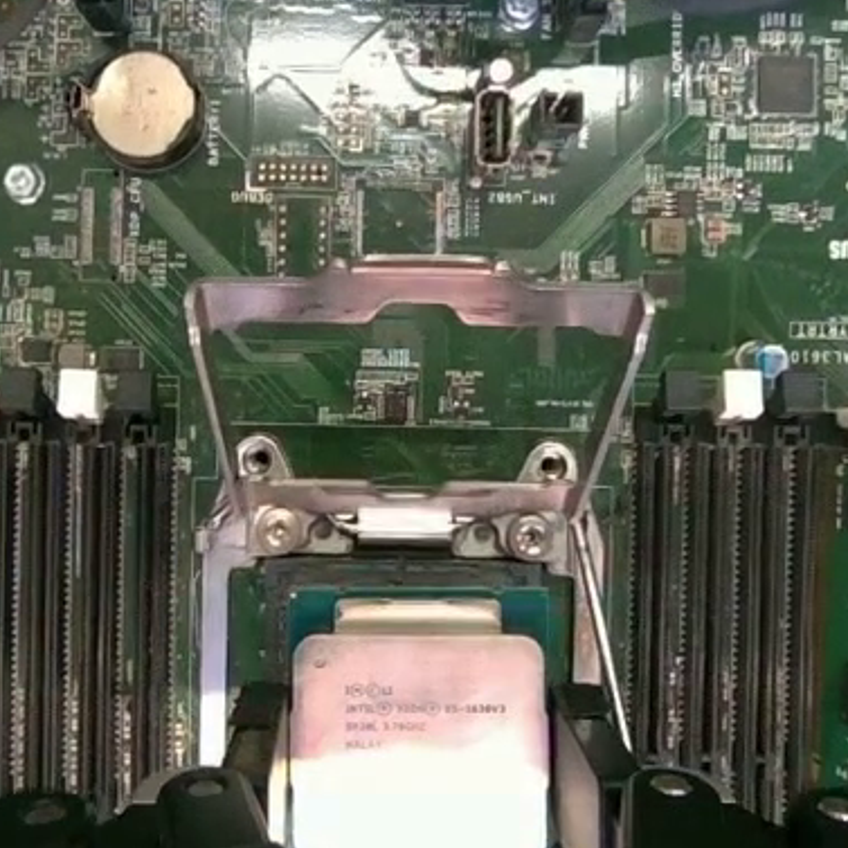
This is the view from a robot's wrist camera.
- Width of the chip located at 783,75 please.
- About 11mm.
